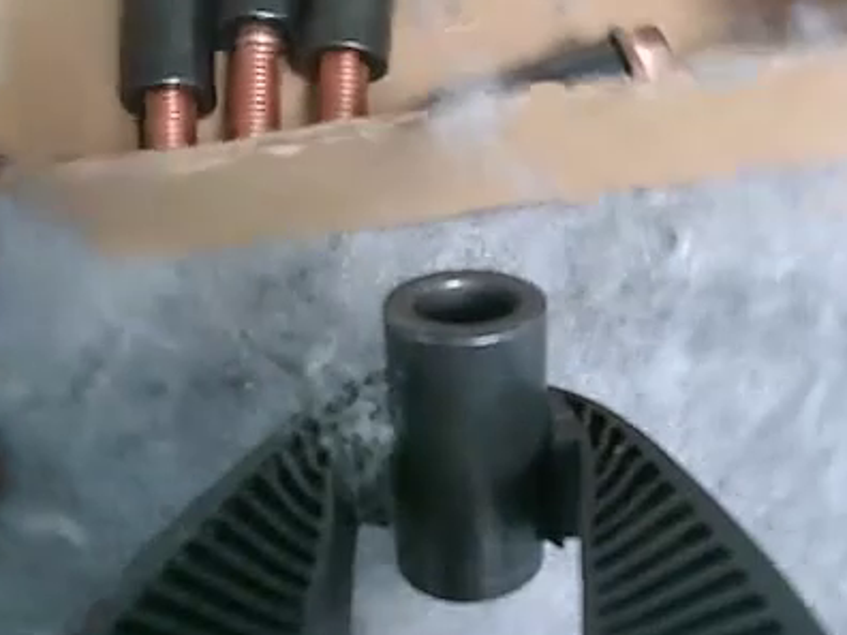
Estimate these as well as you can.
longest dimension the sleeve
3.9cm
Would you mind estimating how wide the sleeve is?
1.9cm
